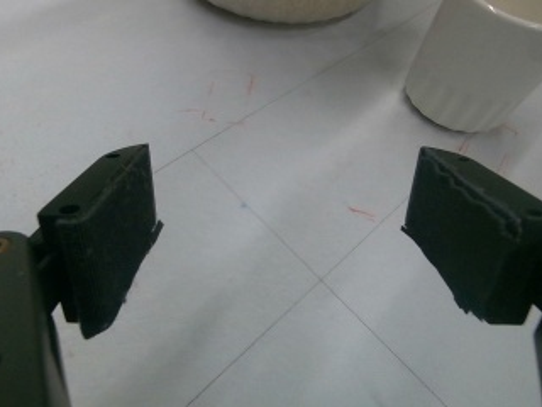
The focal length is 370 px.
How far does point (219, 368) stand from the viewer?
5.42 inches

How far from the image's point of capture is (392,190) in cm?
19.2

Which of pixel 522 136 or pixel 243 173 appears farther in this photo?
pixel 522 136

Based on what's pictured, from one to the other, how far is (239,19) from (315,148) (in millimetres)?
121

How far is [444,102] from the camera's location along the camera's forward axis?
0.666 feet

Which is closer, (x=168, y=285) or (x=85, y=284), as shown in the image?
(x=85, y=284)

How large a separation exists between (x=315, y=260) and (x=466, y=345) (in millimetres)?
70

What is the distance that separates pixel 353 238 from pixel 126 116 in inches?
5.37

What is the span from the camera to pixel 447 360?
0.148 metres

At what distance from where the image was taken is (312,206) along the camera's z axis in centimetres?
18.1

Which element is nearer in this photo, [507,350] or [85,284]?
[85,284]

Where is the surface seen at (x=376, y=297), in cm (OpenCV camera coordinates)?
(4.5, 4.0, 16.0)

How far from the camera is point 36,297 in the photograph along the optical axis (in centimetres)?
6.0

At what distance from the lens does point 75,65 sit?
8.47 inches

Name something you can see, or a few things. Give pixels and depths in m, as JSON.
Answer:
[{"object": "cup", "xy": [500, 63], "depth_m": 0.175}]

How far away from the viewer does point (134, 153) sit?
100 millimetres

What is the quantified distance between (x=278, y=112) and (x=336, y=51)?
0.071 m

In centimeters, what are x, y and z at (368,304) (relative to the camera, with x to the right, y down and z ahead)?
(4.1, 4.3, 15.8)
